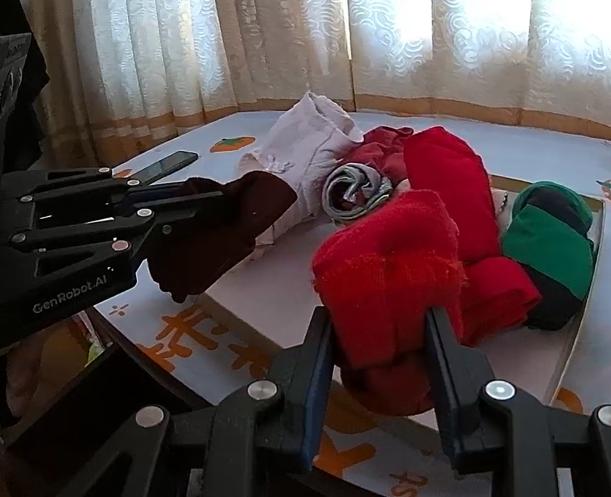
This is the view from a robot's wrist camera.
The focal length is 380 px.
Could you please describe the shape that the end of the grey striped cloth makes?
A round spiral

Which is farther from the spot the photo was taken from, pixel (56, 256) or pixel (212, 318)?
Pixel (212, 318)

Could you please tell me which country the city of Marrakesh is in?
Morocco

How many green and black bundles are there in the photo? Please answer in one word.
One

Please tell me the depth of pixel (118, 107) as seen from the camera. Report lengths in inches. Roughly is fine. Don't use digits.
Forty-five inches

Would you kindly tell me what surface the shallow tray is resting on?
It is resting on a table with a pale covering printed with orange designs.

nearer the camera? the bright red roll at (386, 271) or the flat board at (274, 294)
The bright red roll

